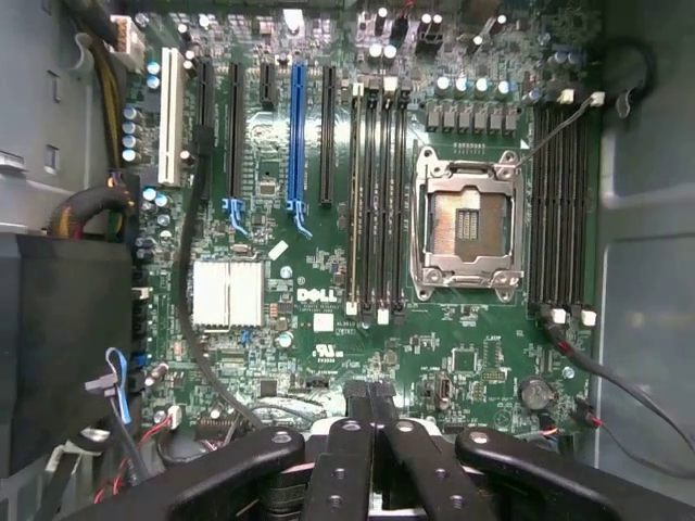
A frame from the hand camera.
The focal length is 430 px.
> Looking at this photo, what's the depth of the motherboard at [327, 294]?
I'd estimate 290 mm.
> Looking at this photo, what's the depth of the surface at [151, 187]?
I'd estimate 282 mm.
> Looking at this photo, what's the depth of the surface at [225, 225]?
I'd estimate 286 mm.
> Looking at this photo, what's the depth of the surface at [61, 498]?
I'd estimate 231 mm.
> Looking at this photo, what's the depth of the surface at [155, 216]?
I'd estimate 286 mm.
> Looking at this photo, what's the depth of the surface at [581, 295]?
I'd estimate 289 mm.
